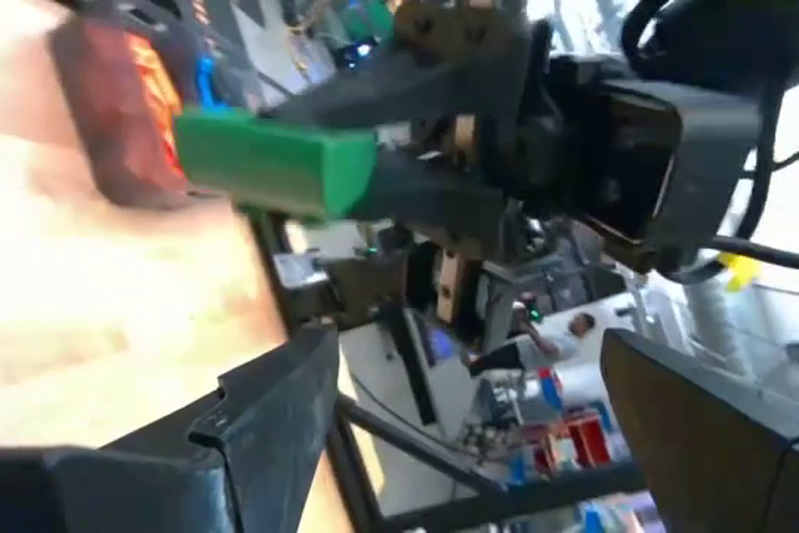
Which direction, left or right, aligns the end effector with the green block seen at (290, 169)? Left
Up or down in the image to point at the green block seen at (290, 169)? Up
